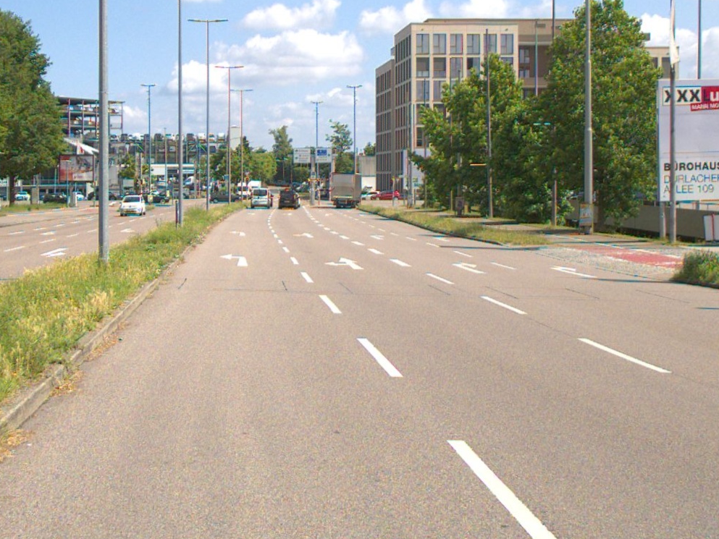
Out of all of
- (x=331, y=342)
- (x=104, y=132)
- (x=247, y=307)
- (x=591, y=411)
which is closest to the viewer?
(x=591, y=411)

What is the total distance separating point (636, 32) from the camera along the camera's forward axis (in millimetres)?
52854

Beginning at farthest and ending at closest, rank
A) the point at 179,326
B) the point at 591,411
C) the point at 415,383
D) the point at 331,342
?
the point at 179,326
the point at 331,342
the point at 415,383
the point at 591,411

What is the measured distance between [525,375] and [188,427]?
401cm

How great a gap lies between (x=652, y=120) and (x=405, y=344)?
42720 mm

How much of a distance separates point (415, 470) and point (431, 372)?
4220 mm

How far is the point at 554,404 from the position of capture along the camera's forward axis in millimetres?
9024

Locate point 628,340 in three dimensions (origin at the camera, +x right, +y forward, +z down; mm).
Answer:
(3150, 14068, 787)

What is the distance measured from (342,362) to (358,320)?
4.17 metres

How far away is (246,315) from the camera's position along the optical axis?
15637 mm

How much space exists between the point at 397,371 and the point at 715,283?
16.1 metres

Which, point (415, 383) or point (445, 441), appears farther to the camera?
point (415, 383)

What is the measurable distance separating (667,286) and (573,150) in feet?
103

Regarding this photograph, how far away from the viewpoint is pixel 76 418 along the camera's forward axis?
25.5ft

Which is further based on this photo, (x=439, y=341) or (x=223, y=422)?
(x=439, y=341)

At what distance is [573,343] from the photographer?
1361cm

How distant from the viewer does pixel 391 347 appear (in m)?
12.6

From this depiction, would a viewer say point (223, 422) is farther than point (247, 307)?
No

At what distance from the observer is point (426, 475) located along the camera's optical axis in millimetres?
6450

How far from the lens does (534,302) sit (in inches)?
757

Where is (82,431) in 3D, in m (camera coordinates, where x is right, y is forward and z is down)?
(-1.78, 7.46, 1.00)

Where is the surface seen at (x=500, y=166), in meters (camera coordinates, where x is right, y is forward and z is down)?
(7.91, 66.39, -5.52)

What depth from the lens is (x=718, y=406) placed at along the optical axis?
9.28 meters
